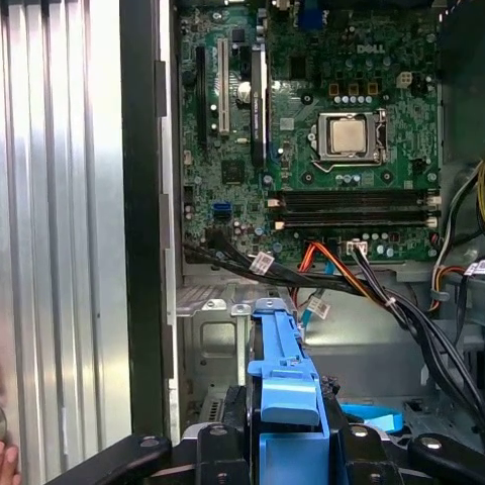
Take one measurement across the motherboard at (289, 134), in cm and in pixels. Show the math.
Physical span ≈ 24.3 cm
Edges: (182, 135), (437, 133)
Apparent span = √((437 - 182)² + (135 - 133)²) = 255 px
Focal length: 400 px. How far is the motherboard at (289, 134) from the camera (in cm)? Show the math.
Depth = focal length · physical span / apparent span = 400 · 24.3 / 255 = 38.1 cm
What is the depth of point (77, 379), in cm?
40.4
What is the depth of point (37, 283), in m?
0.400
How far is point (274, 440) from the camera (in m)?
0.113
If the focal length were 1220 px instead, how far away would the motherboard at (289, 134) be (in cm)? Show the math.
Depth = focal length · physical span / apparent span = 1220 · 24.3 / 255 = 116.3 cm
